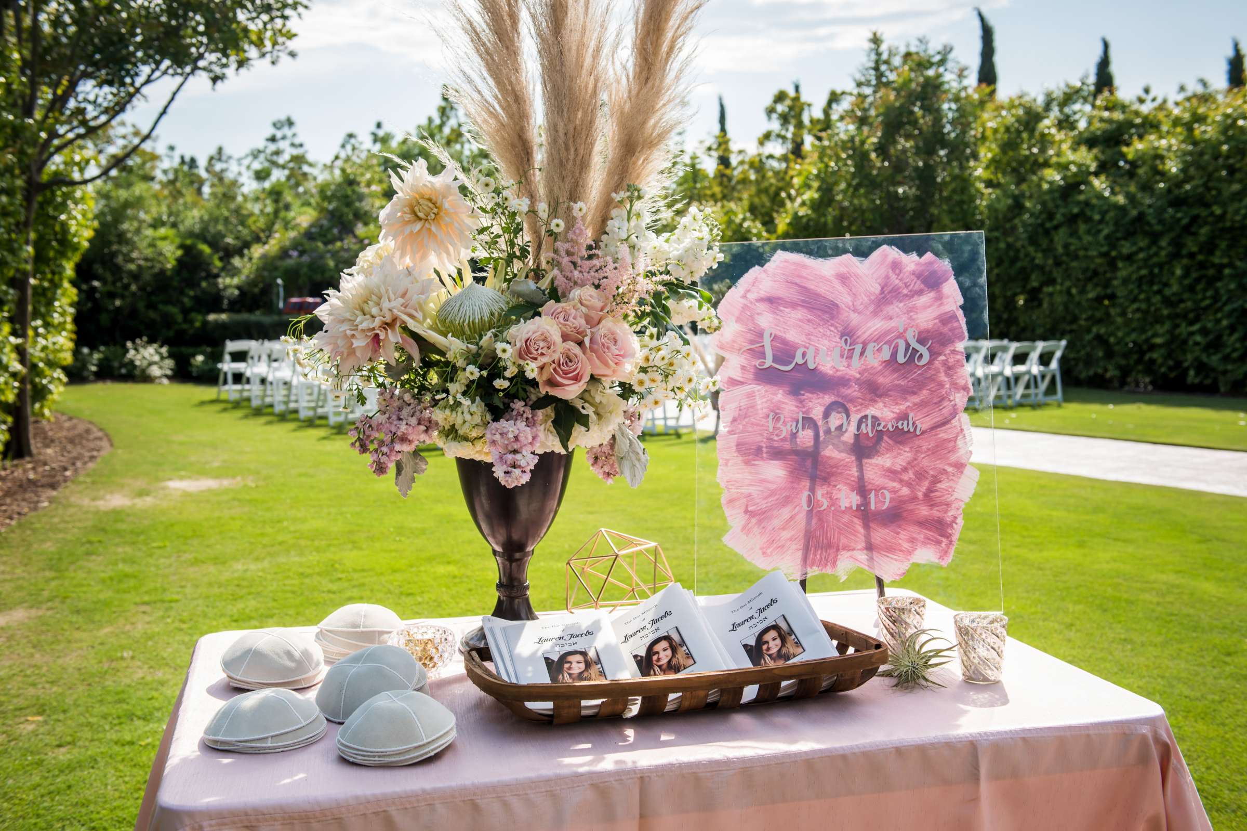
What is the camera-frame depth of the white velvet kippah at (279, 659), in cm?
149.8
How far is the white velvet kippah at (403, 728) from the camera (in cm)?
119.9
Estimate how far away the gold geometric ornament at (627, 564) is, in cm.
207.4
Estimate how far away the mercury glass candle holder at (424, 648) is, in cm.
159.0
